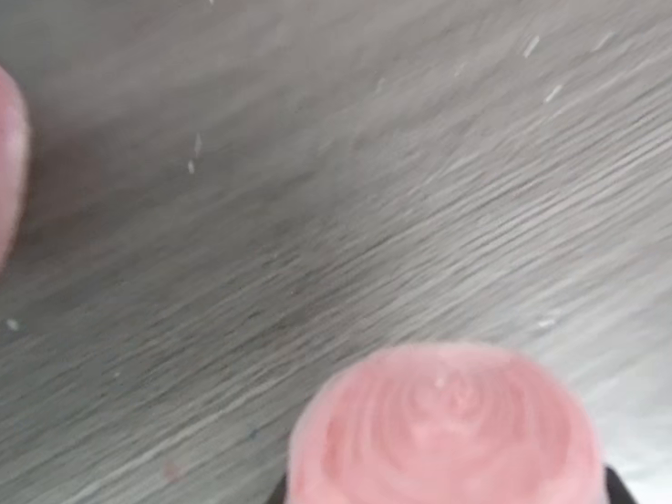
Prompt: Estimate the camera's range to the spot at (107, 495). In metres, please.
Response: 0.169 metres

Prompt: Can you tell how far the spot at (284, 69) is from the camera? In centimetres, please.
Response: 16.7 centimetres

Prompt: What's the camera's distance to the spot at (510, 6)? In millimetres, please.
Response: 164 millimetres

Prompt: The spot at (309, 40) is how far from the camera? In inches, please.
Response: 6.6 inches

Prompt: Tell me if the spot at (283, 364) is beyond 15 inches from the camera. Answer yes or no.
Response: no

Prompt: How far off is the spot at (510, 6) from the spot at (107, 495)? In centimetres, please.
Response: 15.9 centimetres

